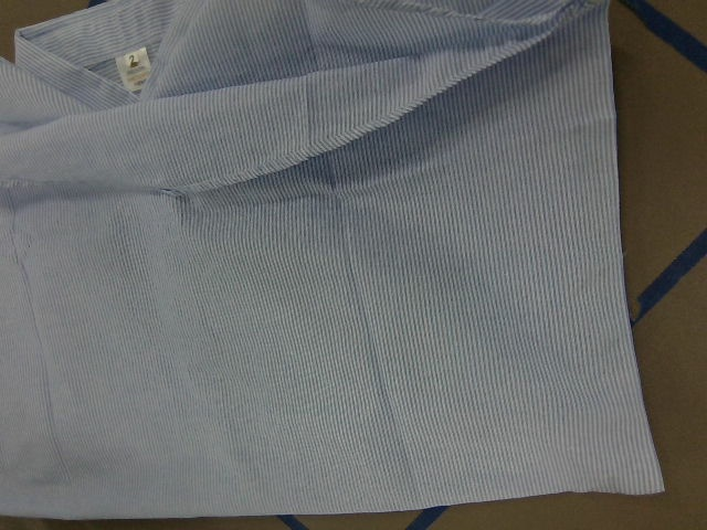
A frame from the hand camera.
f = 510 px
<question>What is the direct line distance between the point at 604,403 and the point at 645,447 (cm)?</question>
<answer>3.3 centimeters</answer>
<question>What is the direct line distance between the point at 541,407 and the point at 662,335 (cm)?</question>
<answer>7.8 centimeters</answer>
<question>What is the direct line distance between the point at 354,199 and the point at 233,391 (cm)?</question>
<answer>15.2 centimeters</answer>
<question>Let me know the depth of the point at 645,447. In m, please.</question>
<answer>0.282 meters</answer>
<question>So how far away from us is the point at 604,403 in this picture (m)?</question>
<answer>0.285 meters</answer>
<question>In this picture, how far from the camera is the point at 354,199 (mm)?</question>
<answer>300 millimeters</answer>
